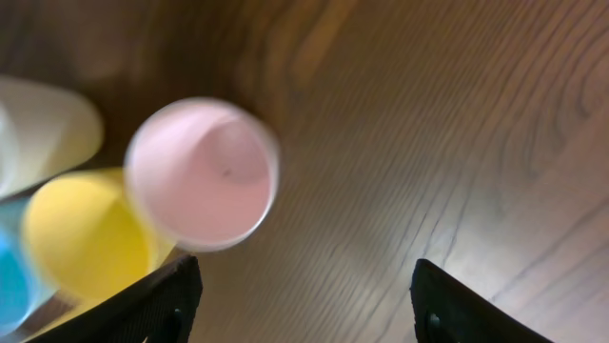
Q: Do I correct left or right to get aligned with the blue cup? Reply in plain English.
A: The blue cup is positioned to the gripper's left.
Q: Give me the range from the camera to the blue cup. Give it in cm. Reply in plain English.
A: As far as I can tell, the blue cup is 18.1 centimeters from the camera.
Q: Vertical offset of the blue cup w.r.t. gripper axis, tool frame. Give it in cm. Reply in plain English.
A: In the gripper frame, the blue cup's up/down displacement from the approach line is 7.0 centimeters down.
